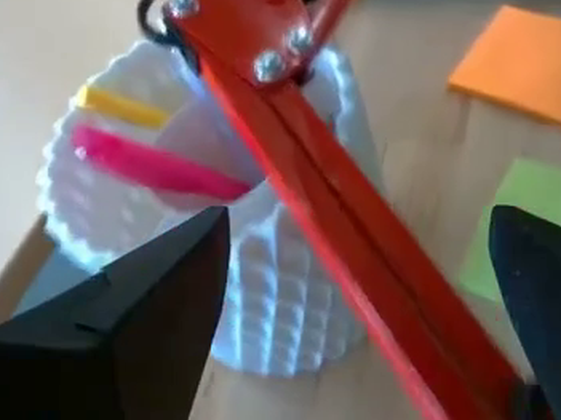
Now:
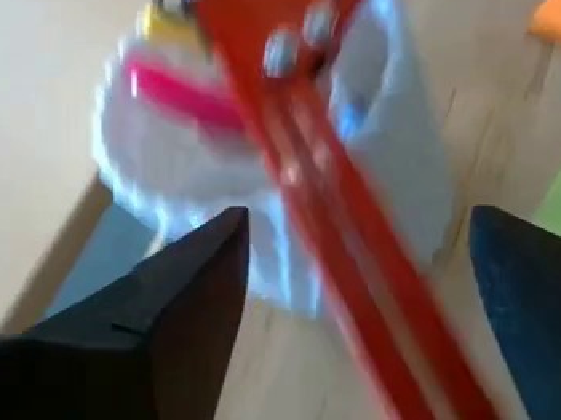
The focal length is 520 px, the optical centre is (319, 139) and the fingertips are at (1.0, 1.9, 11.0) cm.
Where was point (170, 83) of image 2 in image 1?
[121, 144]
